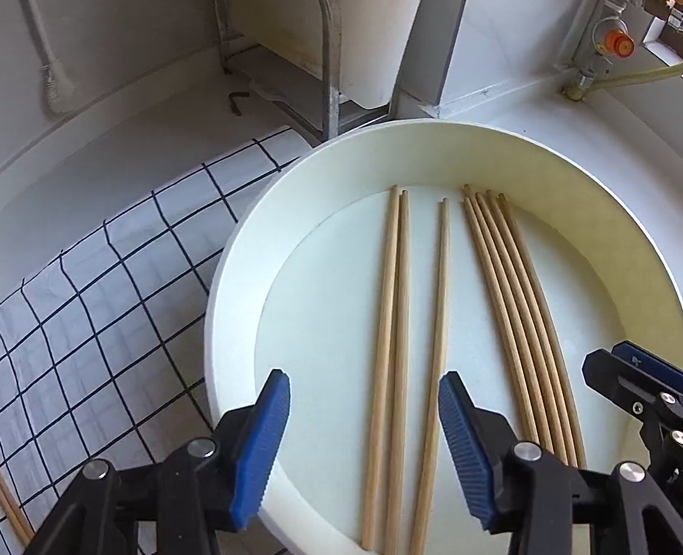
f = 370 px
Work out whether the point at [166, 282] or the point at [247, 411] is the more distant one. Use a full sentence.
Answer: Depth comparison of the point at [166, 282] and the point at [247, 411]: the farther is the point at [166, 282].
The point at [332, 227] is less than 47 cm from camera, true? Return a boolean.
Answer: true
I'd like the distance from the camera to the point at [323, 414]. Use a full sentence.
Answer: The scene depth at the point at [323, 414] is 19.4 cm.
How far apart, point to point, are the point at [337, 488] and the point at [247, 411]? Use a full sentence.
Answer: The straight-line distance between the point at [337, 488] and the point at [247, 411] is 11.3 cm.
